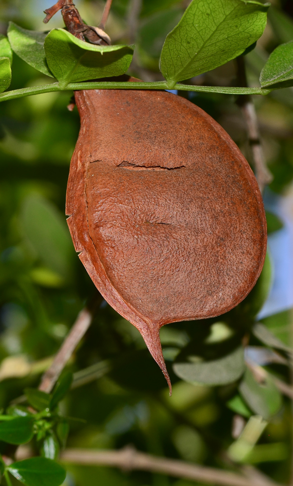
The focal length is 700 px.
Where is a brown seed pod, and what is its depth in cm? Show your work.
Location: (163, 211)
Edges: (122, 92), (199, 318)
Apparent size = sqrt((199 - 122)^2 + (318 - 92)^2) = 239 px
Actual size ≈ 5.5 cm
Depth = focal length * actual size / apparent size = 700 * 5.5 / 239 = 16.1 cm
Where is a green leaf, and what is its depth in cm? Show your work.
Location: (83, 58)
Edges: (45, 53), (129, 64)
Apparent size = sqrt((129 - 45)^2 + (64 - 53)^2) = 85 px
Actual size ≈ 1.9 cm
Depth = focal length * actual size / apparent size = 700 * 1.9 / 85 = 15.6 cm
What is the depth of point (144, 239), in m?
0.16
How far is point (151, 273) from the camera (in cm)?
15.7
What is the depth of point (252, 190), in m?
0.16
